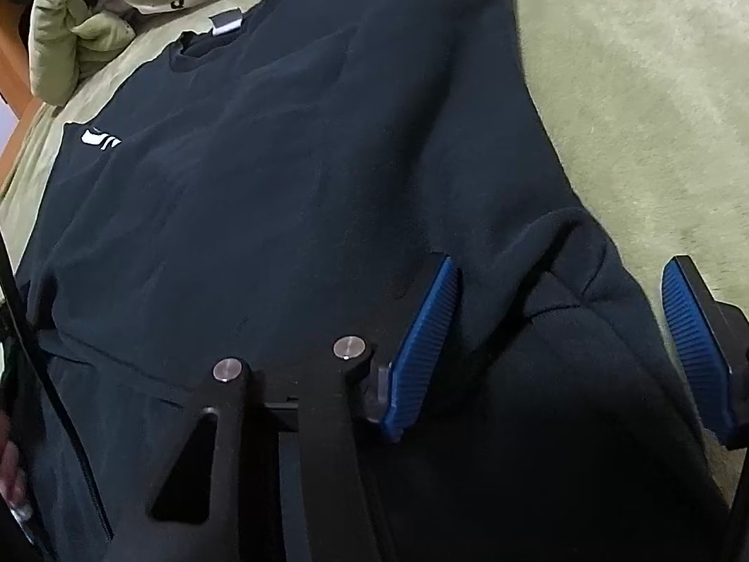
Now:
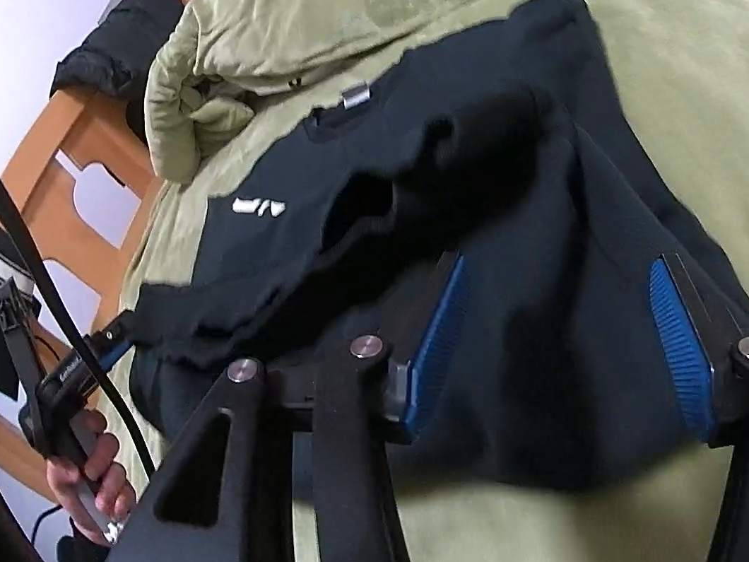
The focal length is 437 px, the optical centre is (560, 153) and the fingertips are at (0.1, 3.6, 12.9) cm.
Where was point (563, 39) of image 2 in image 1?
out of view
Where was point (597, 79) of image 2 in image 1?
[497, 28]
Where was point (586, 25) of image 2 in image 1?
out of view
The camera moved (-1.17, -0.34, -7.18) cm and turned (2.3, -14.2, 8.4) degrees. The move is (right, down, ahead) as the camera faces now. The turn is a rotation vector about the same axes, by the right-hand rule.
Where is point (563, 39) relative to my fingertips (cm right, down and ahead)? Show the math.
Same point in image 1: out of view, so can't triangulate
Estimated depth ≈ 31.0 cm
Right of the camera ≈ 0.2 cm
Down from the camera ≈ -8.3 cm
From the fingertips = (right, down, depth) - fingertips = (0.2, -8.3, 31.0) - (0.1, 3.6, 12.9) = (0.1, -11.9, 18.1) cm
If I closed now, would that point be between the fingertips? no
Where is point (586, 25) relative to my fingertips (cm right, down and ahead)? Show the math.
Same point in image 1: out of view, so can't triangulate
Estimated depth ≈ 32.7 cm
Right of the camera ≈ 2.0 cm
Down from the camera ≈ -9.9 cm
From the fingertips = (right, down, depth) - fingertips = (2.0, -9.9, 32.7) - (0.1, 3.6, 12.9) = (1.9, -13.5, 19.8) cm
If I closed now, would that point be between the fingertips? no
